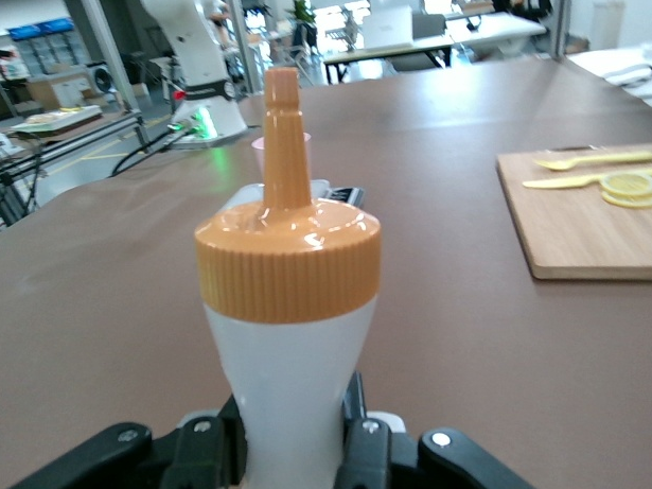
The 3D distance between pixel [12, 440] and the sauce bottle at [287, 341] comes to 377 millimeters.
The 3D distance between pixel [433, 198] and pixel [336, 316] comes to 540 millimeters.
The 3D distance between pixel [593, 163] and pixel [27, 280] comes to 817 millimeters.
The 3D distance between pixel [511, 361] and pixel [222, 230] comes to 302 millimeters.
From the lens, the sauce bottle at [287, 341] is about 92 millimeters away.
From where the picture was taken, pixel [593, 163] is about 569 millimeters away.
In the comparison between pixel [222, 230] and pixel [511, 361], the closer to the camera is pixel [222, 230].
